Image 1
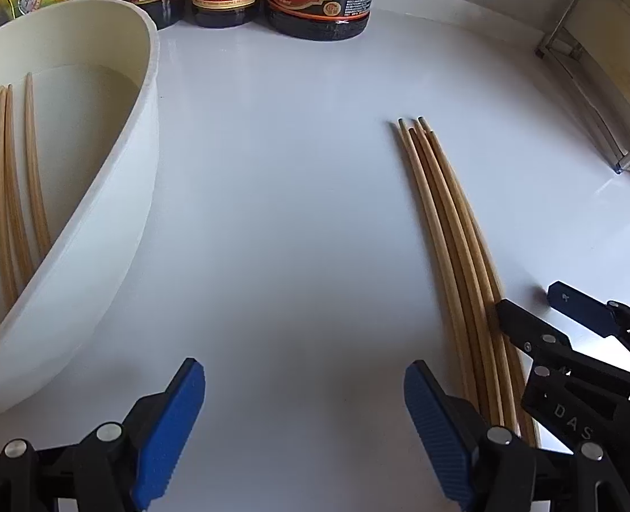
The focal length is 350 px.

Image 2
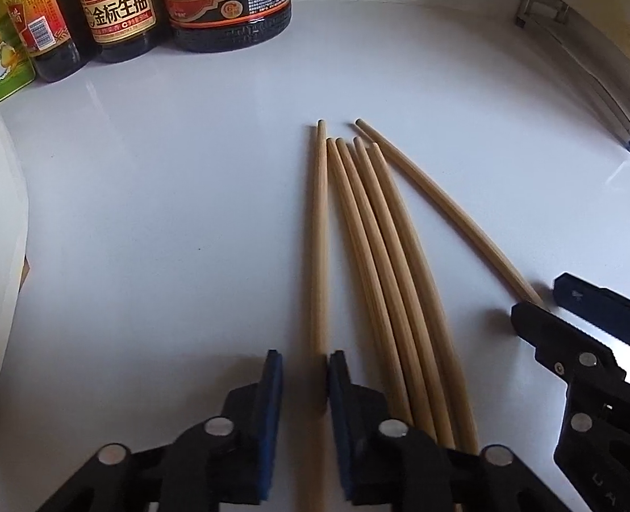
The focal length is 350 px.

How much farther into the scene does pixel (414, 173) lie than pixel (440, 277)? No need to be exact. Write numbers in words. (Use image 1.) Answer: Three centimetres.
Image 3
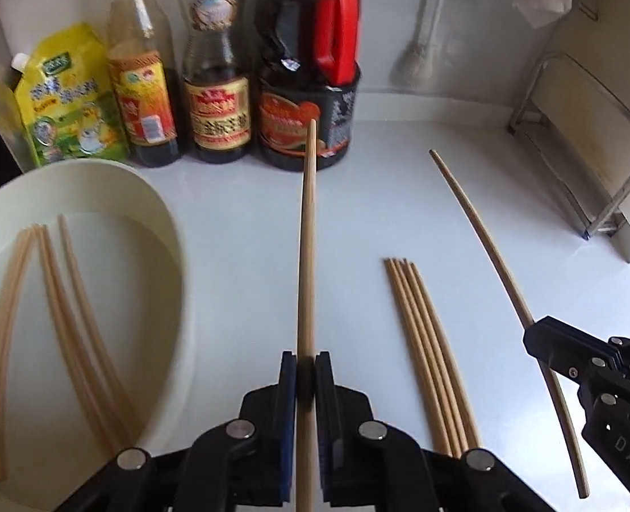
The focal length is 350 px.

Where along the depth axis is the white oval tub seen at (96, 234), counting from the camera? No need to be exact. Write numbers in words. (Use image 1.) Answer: Ten centimetres.
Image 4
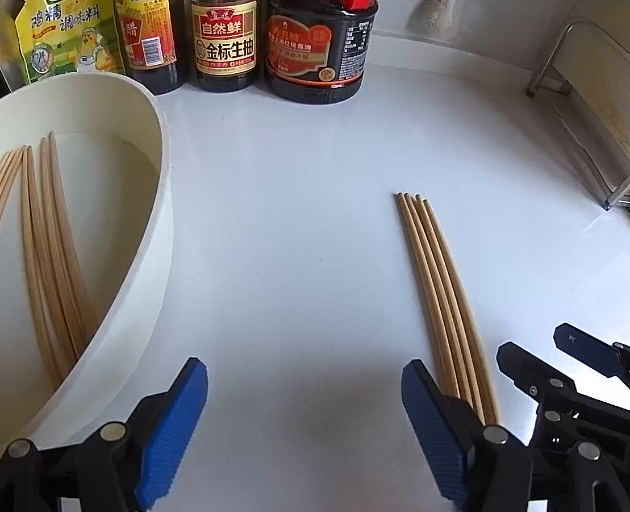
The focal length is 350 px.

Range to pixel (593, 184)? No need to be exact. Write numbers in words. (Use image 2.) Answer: Eighteen centimetres.
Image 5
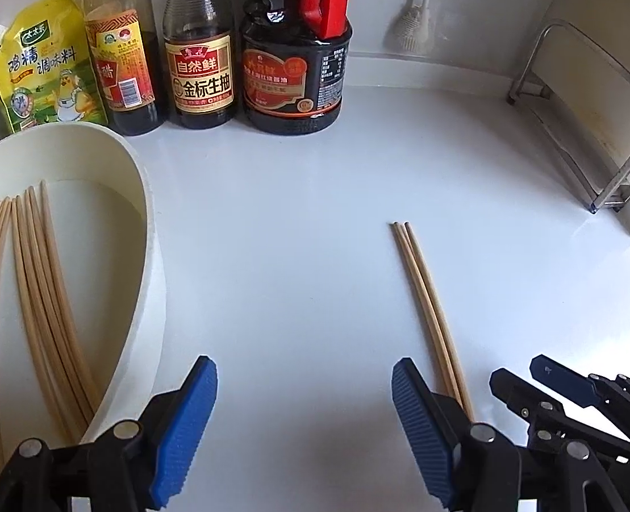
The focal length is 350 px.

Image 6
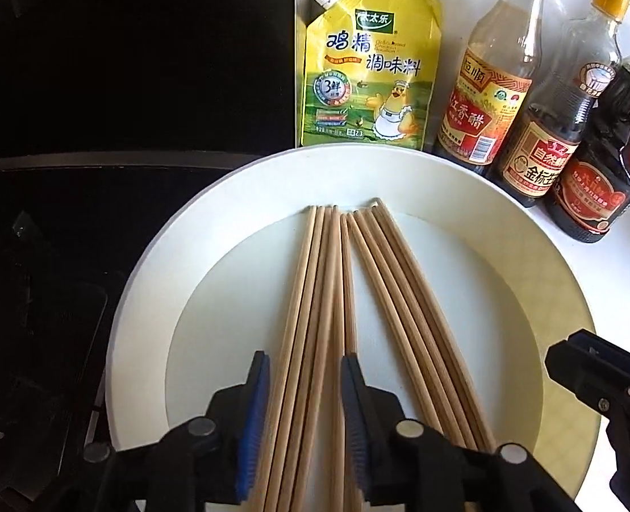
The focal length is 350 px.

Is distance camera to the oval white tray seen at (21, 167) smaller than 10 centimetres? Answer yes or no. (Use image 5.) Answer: No.
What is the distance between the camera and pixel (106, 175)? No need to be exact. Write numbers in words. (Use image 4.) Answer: Twenty-two centimetres.
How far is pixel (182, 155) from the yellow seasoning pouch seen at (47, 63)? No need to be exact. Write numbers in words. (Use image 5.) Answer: Twenty centimetres.
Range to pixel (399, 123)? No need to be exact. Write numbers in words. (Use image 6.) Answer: Thirty-two centimetres.
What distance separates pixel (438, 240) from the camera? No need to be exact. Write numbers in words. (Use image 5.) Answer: Twenty-seven centimetres.
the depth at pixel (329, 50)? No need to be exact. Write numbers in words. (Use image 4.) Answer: Twenty-six centimetres.
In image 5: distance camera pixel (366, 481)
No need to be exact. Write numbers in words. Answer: Seventeen centimetres.
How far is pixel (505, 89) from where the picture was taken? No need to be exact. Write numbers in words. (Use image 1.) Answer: Twenty-nine centimetres.
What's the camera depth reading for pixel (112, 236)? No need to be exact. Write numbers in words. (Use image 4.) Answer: Nineteen centimetres.
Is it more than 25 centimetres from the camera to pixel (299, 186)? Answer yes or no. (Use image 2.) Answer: No.
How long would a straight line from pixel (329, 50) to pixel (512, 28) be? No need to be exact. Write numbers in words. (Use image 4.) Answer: Twenty-nine centimetres.
